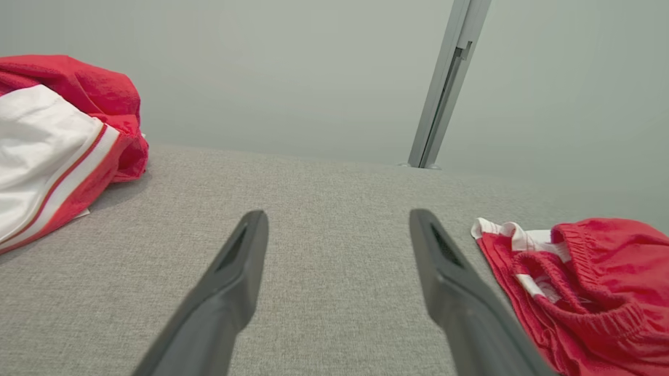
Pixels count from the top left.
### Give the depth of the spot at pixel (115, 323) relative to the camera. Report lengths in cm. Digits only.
20.6

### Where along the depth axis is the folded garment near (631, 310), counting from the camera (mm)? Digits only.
195

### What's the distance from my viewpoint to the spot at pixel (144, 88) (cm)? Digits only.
66.6

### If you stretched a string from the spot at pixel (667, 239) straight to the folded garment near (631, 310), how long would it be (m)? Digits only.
0.126

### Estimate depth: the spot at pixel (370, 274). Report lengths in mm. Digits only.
263

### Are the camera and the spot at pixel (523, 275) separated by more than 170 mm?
Yes

